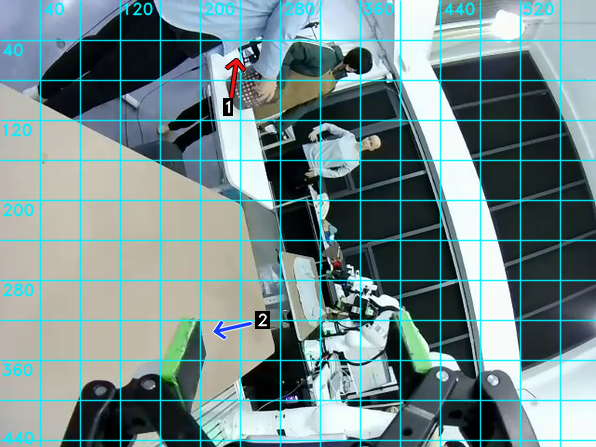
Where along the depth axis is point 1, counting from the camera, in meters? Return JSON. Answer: {"value_m": 1.81}
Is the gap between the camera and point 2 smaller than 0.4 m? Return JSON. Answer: {"value": false}
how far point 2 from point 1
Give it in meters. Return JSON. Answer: {"value_m": 1.61}
